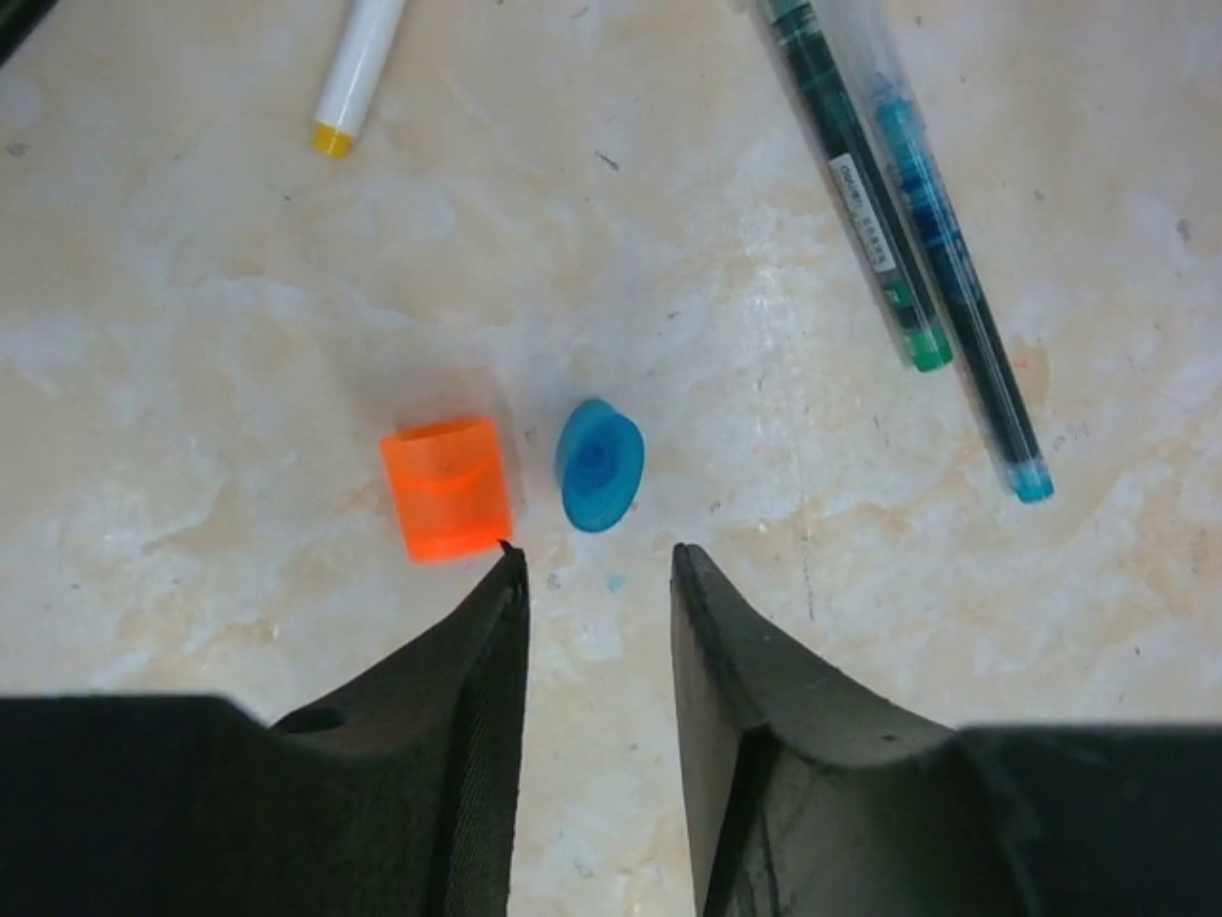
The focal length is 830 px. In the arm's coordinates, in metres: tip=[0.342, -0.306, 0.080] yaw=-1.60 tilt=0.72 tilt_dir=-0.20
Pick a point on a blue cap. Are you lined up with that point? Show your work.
Blue cap: at (600, 440)
Where the gripper would land, going straight down: (583, 523)
Gap right in the picture: about 0.005 m
Gap up in the picture: about 0.017 m
Picture right, in the arm's axes = (cos(yaw), sin(yaw)) = (cos(-1.60), sin(-1.60)) = (-0.029, -1.000)
Picture up, in the arm's axes = (-sin(yaw), cos(yaw)) = (1.000, -0.029)
Move = gap right * picture right + gap up * picture up = 0.005 * (-0.029, -1.000) + 0.017 * (1.000, -0.029) = (0.017, -0.005) m
Goal = tip + move = (0.342, -0.306) + (0.017, -0.005) = (0.359, -0.311) m
Distance to move = sqrt(0.017^2 + (-0.005)^2) = 0.018 m
Lined up (within 0.02 m)? 0.018 < 0.02, so yes
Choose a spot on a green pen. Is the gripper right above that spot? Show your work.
Green pen: at (852, 163)
Where the gripper would land, going straight down: (583, 523)
Gap right in the picture: about 0.066 m
Gap up in the picture: about 0.081 m
Picture right, in the arm's axes = (cos(yaw), sin(yaw)) = (cos(-1.60), sin(-1.60)) = (-0.029, -1.000)
Picture up, in the arm's axes = (-sin(yaw), cos(yaw)) = (1.000, -0.029)
Move = gap right * picture right + gap up * picture up = 0.066 * (-0.029, -1.000) + 0.081 * (1.000, -0.029) = (0.079, -0.068) m
Goal = tip + move = (0.342, -0.306) + (0.079, -0.068) = (0.421, -0.374) m
Distance to move = sqrt(0.079^2 + (-0.068)^2) = 0.104 m
Lined up (within 0.02 m)? 0.104 >= 0.02, so no
